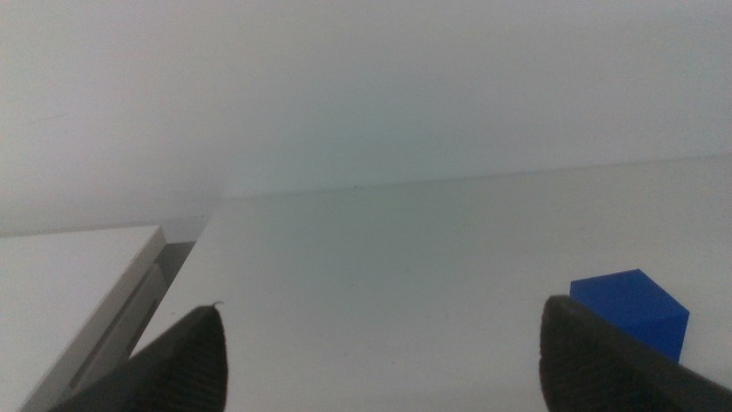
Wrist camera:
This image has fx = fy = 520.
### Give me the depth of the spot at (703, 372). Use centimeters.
About 33.7cm from the camera.

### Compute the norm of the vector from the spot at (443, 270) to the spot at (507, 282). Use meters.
It's about 0.057m.

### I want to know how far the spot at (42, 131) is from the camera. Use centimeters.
Somewhere near 61.6cm.

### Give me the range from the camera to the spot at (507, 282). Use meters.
About 0.444m.

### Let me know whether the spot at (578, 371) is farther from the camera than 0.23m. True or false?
False.

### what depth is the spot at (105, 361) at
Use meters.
0.456m from the camera.

